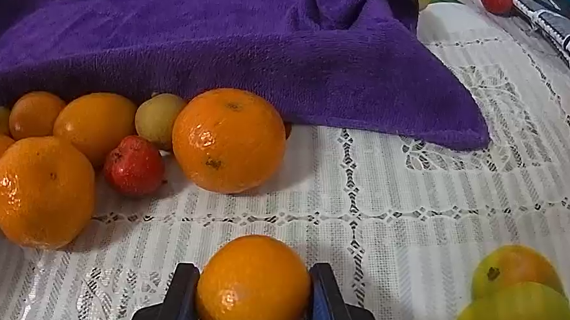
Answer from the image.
Please work out how wide the small red fruit at pixel (132, 168) is.
[A] 104mm
[B] 23mm
[C] 222mm
[D] 49mm
[B]
How far away from the viewer does the yellow fruit at pixel (254, 288) sit?
[A] 47mm
[B] 98mm
[B]
Depth-wise, which is further back, the small red fruit at pixel (132, 168) or the purple towel at pixel (304, 17)?
[A] the small red fruit
[B] the purple towel
[B]
